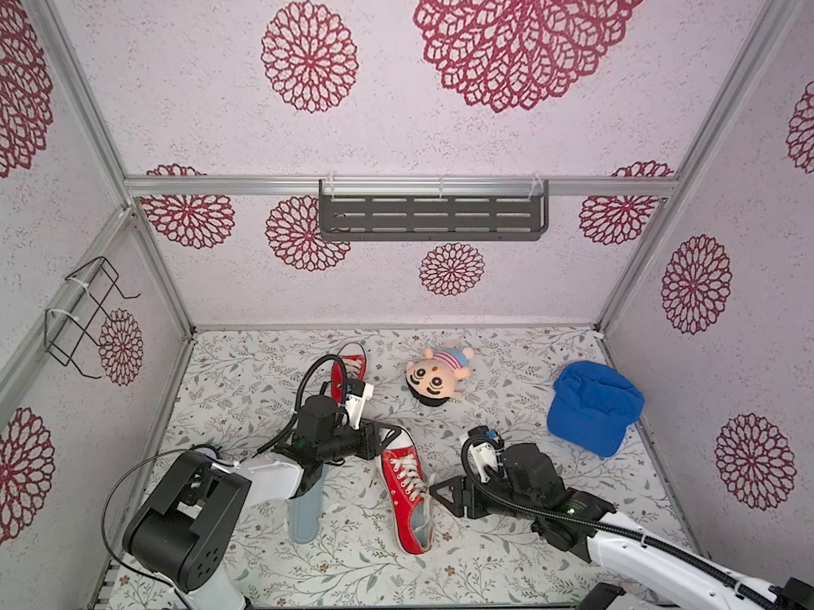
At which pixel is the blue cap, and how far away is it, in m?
(592, 408), 1.023 m
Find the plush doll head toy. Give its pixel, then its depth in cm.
(432, 380), 101.6 cm
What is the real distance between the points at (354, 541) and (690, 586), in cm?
56.0
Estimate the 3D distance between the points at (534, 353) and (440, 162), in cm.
55.4
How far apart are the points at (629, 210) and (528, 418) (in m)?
0.536
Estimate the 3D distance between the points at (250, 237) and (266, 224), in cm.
5.1
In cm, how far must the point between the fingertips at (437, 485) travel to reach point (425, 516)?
6.3
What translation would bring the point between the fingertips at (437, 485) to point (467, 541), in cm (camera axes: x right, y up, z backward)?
7.0, -12.8, -6.8
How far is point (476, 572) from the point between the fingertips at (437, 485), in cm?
19.1
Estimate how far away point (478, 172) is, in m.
0.941
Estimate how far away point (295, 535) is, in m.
0.867
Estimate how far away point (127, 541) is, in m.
0.475
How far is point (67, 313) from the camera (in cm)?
74.7
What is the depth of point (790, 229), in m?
0.719
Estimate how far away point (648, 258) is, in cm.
107.8
